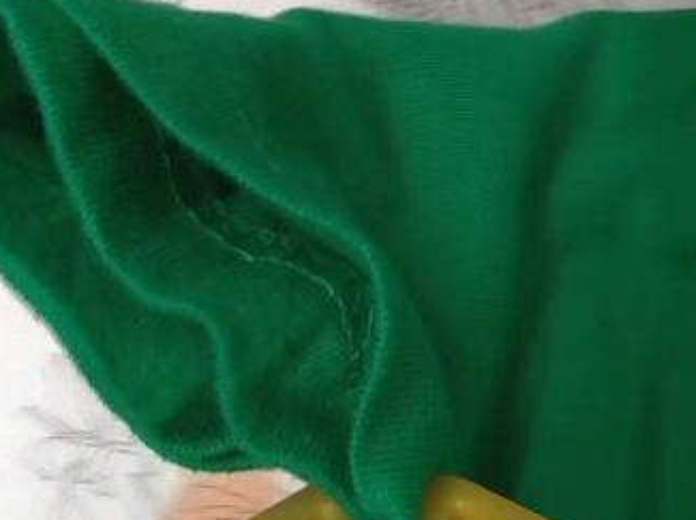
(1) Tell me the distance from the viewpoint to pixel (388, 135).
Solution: 0.179 m
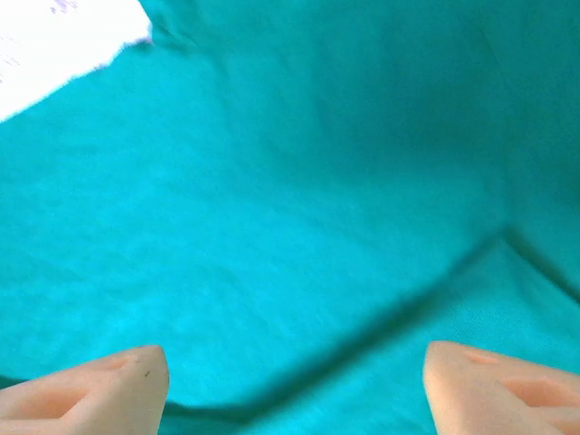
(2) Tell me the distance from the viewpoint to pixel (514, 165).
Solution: 0.148 m
